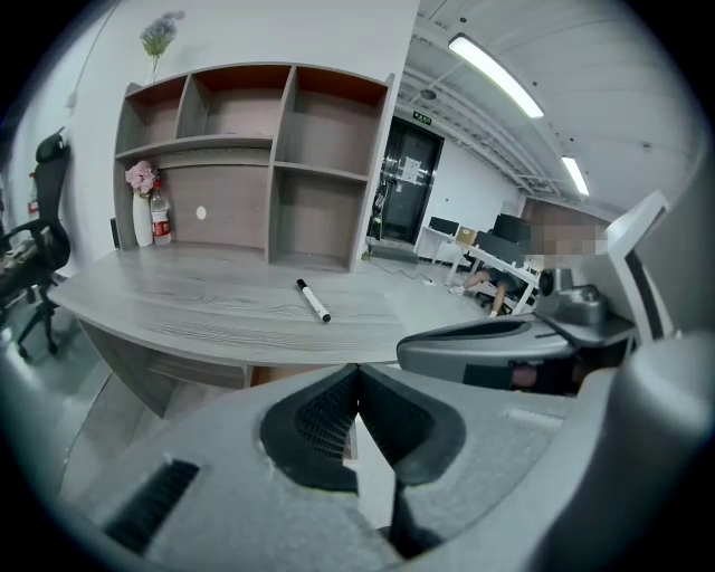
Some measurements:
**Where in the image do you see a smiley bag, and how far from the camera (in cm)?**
I don't see the smiley bag anywhere in the frame.

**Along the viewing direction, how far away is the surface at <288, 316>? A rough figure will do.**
29 cm from the camera.

